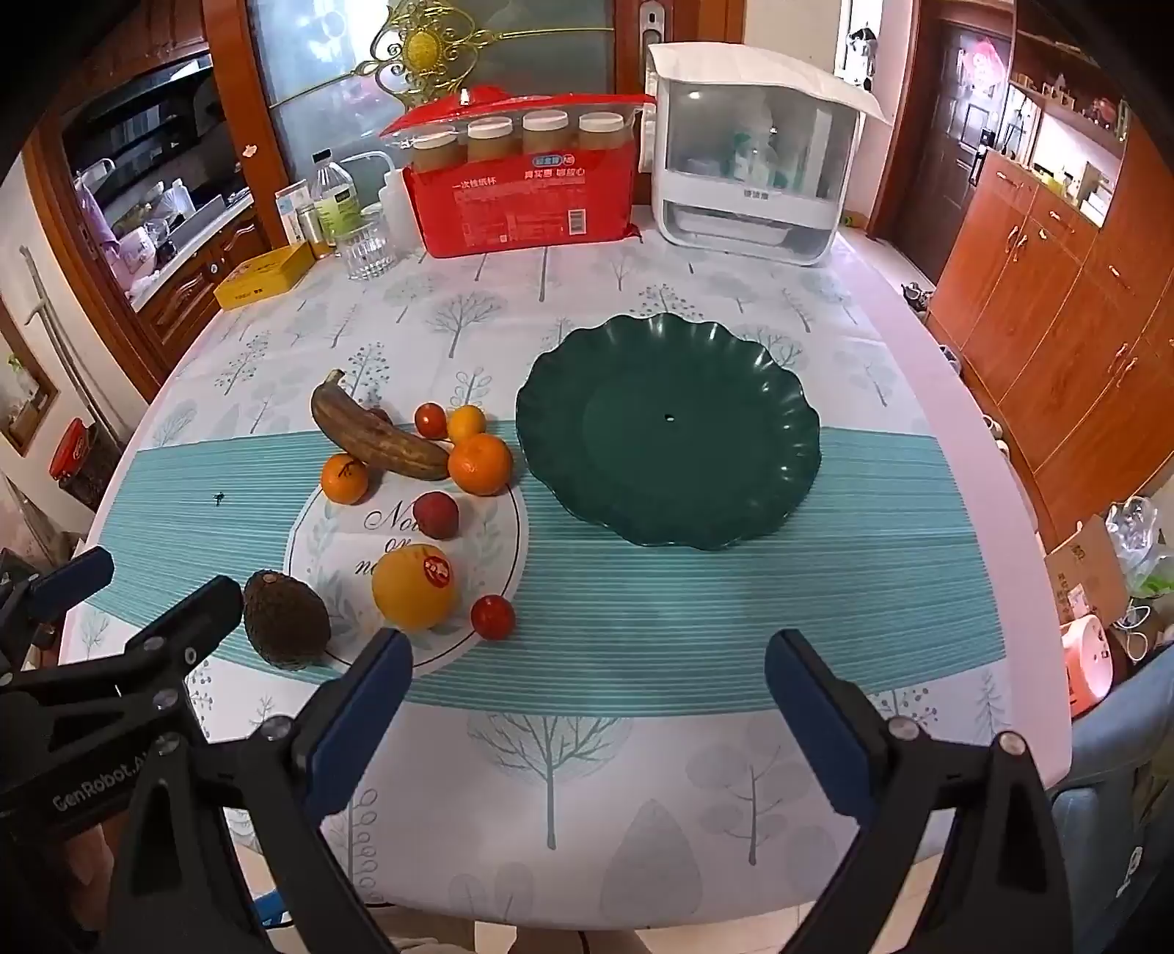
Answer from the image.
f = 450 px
If only a small saucer is free to put one down on, which would fit on it more easily, the red fruit located at <491, 614> or the dark green plate located at <666, 428>? The red fruit
When a scanner sweeps this picture from top to bottom, does it reach the brown banana earlier than the red fruit located at <491, 614>? Yes
Is the brown banana neither left of the centre nor in the exact middle of the photo? No
If the image is read out row by row starting from the top, is the brown banana reached before the red fruit located at <491, 614>? Yes
